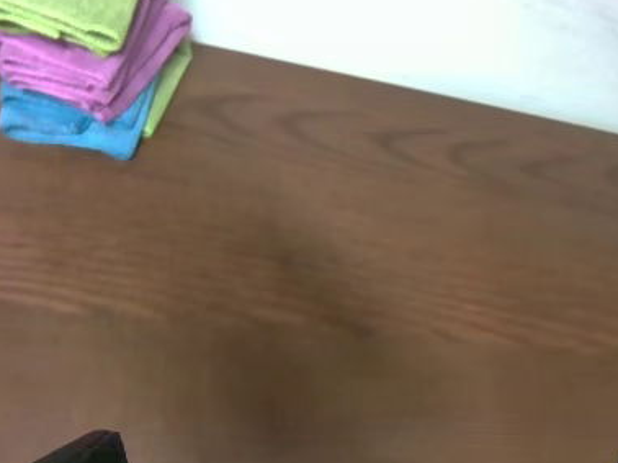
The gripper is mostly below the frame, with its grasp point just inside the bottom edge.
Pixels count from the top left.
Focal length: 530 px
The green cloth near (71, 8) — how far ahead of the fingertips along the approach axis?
Still 370 millimeters.

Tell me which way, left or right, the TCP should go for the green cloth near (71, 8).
Left, that's it.

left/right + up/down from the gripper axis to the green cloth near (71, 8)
The gripper should go 222 millimeters left and 76 millimeters up.

